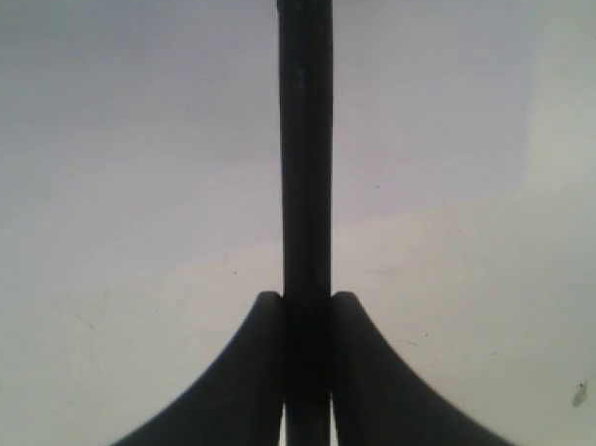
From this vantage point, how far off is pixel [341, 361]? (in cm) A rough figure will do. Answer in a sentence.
From where the picture was taken, pixel [341, 361] is about 10 centimetres away.
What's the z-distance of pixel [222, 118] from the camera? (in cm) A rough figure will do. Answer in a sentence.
Seen from the camera, pixel [222, 118] lies at a depth of 16 centimetres.
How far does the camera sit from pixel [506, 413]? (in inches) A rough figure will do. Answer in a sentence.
The estimated depth of pixel [506, 413] from the camera is 10 inches.
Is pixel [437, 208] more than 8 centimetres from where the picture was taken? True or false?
true
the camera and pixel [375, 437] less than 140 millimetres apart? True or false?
true
